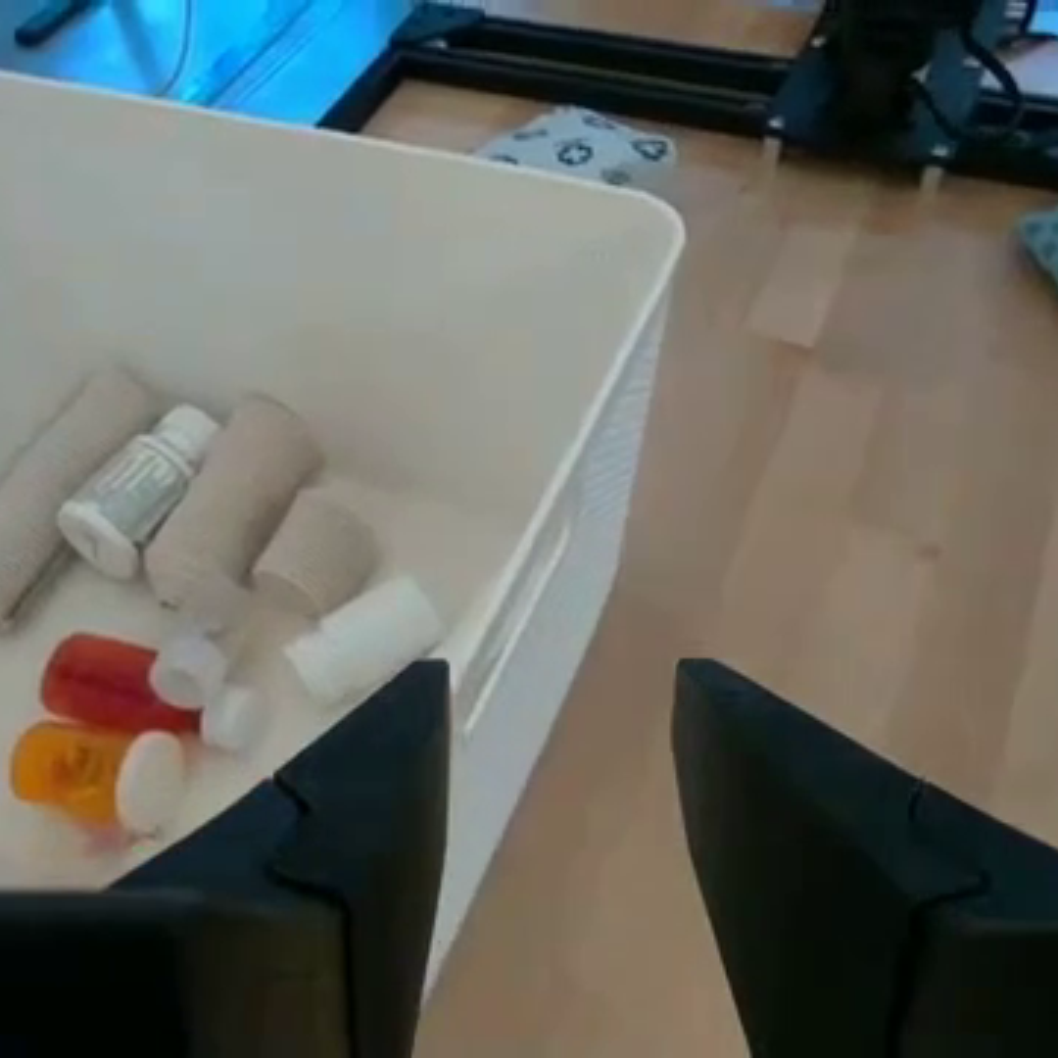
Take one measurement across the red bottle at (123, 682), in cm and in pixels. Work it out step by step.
Physical size ≈ 4.0 cm
Edge pixels: (116, 729), (130, 645)
Apparent size = √((130 - 116)² + (729 - 645)²) = 85 px
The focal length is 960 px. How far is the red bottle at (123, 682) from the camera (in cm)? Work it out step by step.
Depth = focal length × physical size / apparent size = 960 × 4.0 / 85 = 45.2 cm
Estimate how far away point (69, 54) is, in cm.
263.3
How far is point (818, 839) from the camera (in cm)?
7.1
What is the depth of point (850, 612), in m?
0.474
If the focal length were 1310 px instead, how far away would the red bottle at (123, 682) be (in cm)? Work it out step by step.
Depth = focal length × physical size / apparent size = 1310 × 4.0 / 85 = 61.6 cm
